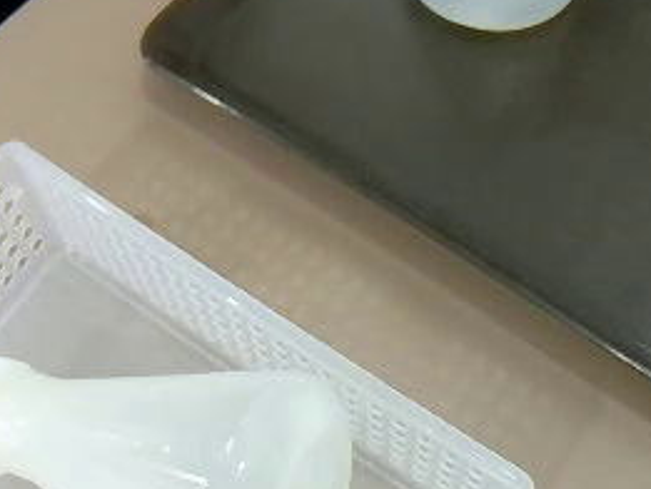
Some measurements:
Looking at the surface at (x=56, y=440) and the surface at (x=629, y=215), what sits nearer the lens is the surface at (x=56, y=440).
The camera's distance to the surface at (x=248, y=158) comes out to 49 centimeters.
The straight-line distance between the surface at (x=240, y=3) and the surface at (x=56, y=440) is 29 centimeters.
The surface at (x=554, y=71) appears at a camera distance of 49 centimeters.
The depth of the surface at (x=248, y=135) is 49 centimeters.
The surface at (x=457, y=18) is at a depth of 50 centimeters.
